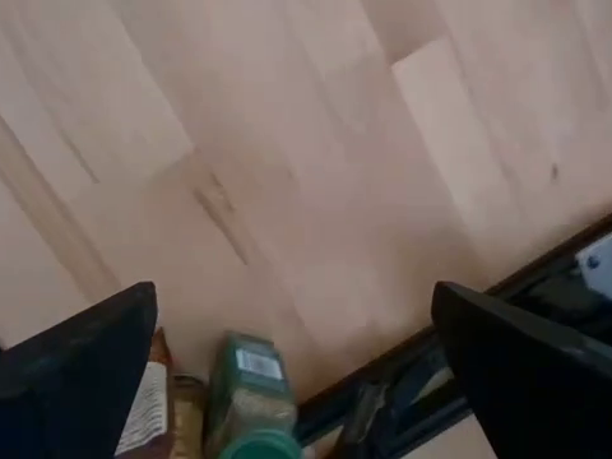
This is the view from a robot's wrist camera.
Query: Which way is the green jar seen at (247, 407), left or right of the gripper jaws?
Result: left
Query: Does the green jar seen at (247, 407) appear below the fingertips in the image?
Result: yes
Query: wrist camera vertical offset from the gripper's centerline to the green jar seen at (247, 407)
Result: 0.113m down
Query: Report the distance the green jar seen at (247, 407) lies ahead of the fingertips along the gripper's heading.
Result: about 0.080m
